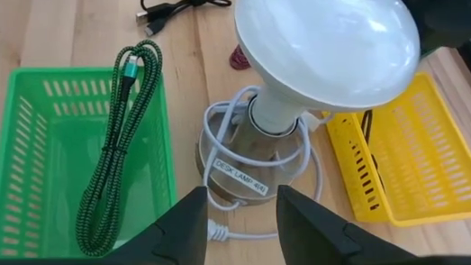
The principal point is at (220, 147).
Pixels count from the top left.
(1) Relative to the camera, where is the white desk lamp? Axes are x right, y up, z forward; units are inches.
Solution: 1.8, 1.8, 4.7
